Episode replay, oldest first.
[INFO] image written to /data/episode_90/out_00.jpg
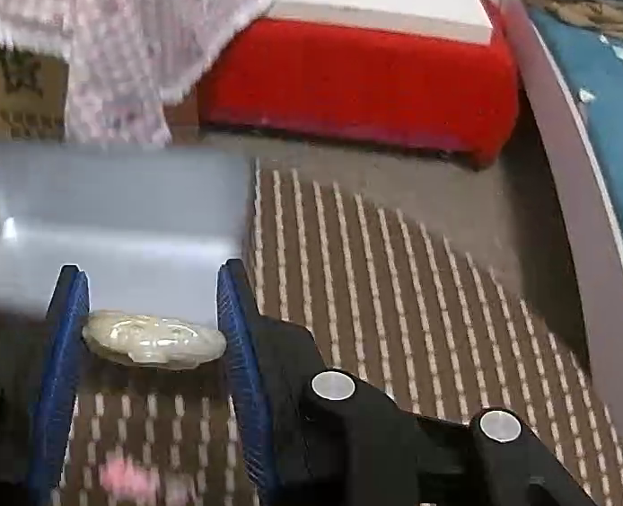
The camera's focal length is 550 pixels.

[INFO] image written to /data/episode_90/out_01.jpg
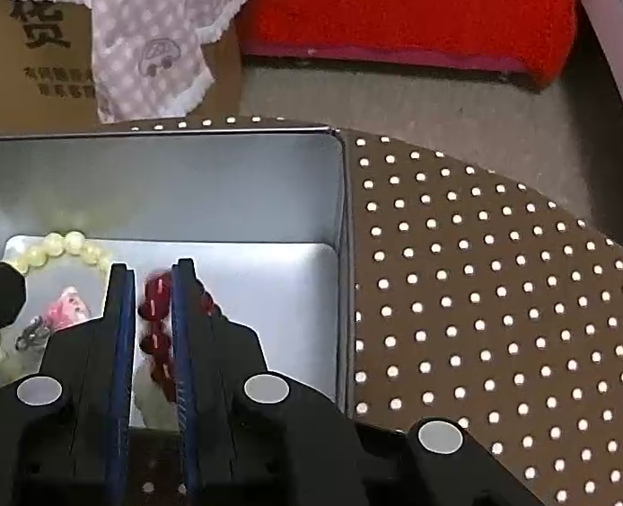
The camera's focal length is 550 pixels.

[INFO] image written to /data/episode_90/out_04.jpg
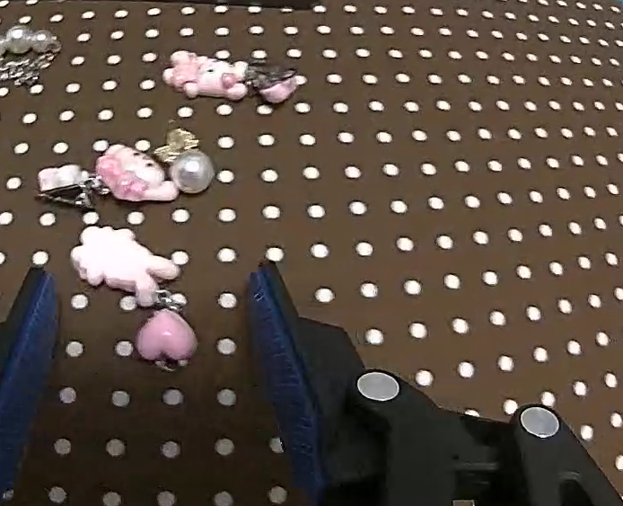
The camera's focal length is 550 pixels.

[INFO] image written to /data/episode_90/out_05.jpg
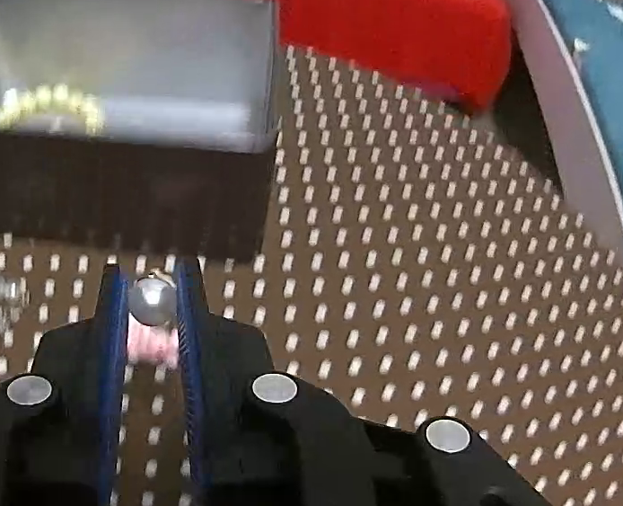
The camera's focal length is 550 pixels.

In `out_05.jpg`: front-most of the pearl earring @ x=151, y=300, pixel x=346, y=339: the pearl earring @ x=151, y=300
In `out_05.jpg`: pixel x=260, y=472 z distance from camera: 75 millimetres
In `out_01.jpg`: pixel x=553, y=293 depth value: 212 millimetres
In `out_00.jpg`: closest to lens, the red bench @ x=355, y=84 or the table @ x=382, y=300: the table
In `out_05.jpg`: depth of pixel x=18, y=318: 192 millimetres
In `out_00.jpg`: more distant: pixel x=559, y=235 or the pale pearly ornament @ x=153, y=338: pixel x=559, y=235
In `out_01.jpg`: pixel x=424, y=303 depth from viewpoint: 211 millimetres
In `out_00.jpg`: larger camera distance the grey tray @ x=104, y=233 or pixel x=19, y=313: the grey tray @ x=104, y=233
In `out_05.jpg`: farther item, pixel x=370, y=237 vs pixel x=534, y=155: pixel x=534, y=155
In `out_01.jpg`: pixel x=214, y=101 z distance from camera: 1019 millimetres
